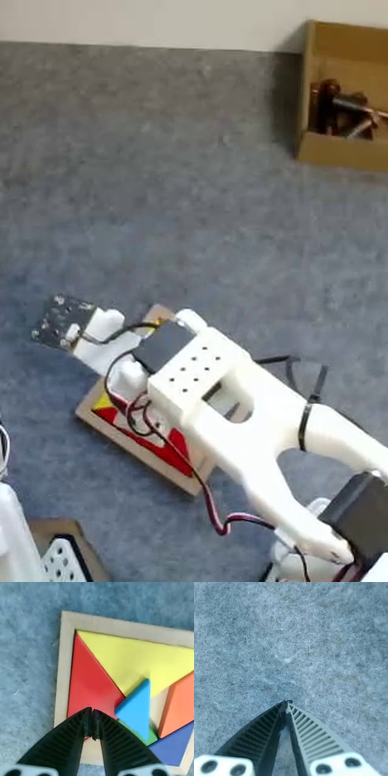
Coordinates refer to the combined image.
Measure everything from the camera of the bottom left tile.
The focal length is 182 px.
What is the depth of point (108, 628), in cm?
11.9
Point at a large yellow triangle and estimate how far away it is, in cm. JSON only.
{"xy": [140, 659], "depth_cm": 12.6}
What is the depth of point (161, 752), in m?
0.15
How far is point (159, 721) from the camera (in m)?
0.15
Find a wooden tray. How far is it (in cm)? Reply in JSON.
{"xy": [64, 662], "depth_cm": 12.7}
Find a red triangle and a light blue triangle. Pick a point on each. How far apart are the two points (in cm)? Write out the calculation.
Red triangle: pixel (88, 683), depth ≈ 13.2 cm
Light blue triangle: pixel (136, 707), depth ≈ 13.4 cm
Difference in the image plane ≈ 4.0 cm
Depth difference = 13.4 − 13.2 = 0.2 cm
Total distance = √(difference in the image plane² + depth difference²) = √(4.0² + 0.2²) = 4.0 cm
